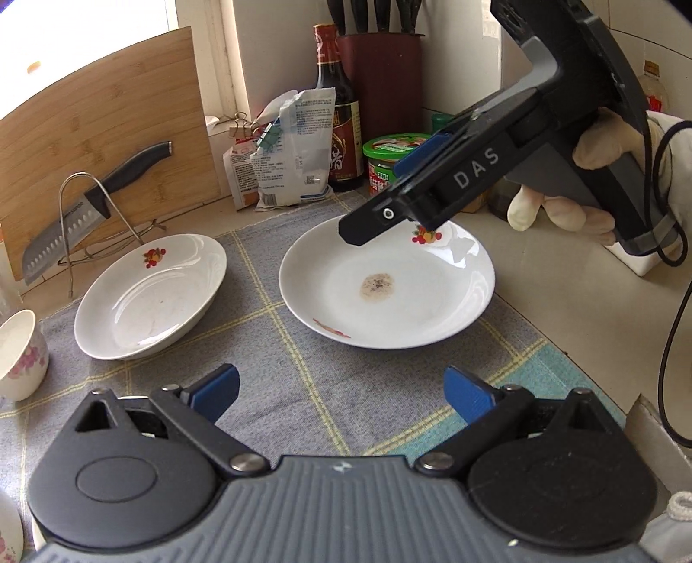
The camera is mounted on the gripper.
**Question:** depth check: pixel (397, 150) vs pixel (255, 387), which is farther
Tell me briefly.
**Answer:** Probably pixel (397, 150).

**Question:** Does the camera see pixel (129, 192) at a greater distance than pixel (391, 437)?
**Answer:** Yes

**Question:** So how far away from us is pixel (560, 73) in this picture (meters)? Tell me briefly.
**Answer:** It's 0.091 m away.

**Question:** Which is more close to camera, pixel (564, 460) or pixel (165, 265)? Tell me briefly.
**Answer:** Pixel (564, 460) is closest.

**Question:** What is the Euclidean distance between pixel (397, 150) and pixel (560, 73) (meters)? Tell me briefly.
**Answer:** It's about 0.273 m.

